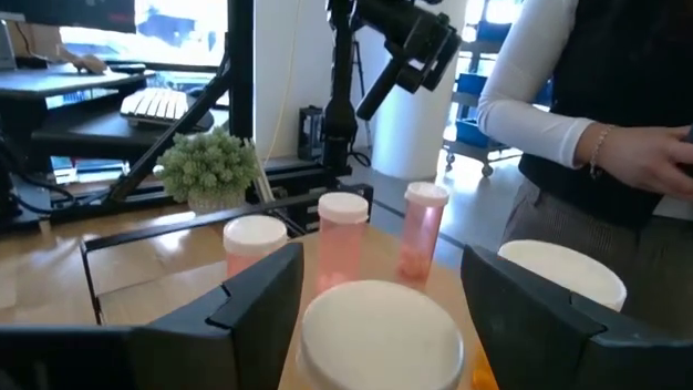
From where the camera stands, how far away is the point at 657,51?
1.685 ft

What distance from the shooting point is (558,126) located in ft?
1.836

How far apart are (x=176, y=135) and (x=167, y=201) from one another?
140 mm

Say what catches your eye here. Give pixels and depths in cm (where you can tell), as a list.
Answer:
- wide white-capped bottle [381, 331]
- white sleeve [548, 117]: 57.9 cm

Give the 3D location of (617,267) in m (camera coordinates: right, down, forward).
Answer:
(0.523, 0.140, 0.677)

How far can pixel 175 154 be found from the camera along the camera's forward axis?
597mm

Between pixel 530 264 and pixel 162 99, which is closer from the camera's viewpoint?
pixel 530 264

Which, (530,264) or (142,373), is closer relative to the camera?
(142,373)

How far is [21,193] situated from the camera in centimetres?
55.3

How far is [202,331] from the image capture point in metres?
0.057

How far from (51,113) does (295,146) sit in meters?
2.322

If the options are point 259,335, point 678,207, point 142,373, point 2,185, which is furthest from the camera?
point 678,207

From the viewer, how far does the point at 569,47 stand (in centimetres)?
60.7

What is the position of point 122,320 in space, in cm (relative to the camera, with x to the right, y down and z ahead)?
(-12.5, 7.0, 19.9)

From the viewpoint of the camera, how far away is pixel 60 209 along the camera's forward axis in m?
0.589

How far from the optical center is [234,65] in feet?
2.193

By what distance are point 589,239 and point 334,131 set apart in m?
0.583

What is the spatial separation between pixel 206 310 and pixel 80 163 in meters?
1.031
